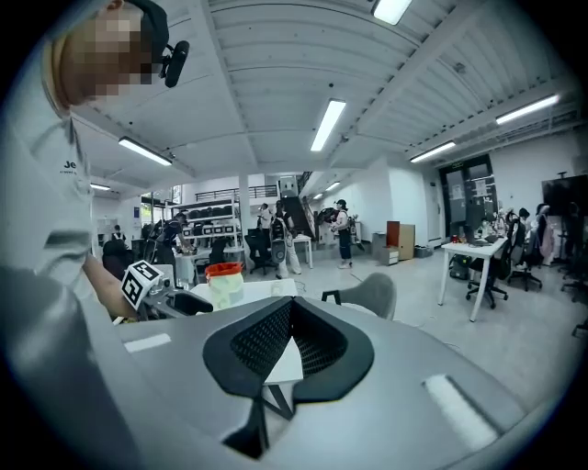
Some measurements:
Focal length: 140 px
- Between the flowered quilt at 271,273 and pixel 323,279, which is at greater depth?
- not in the image
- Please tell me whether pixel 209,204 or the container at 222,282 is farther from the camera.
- pixel 209,204
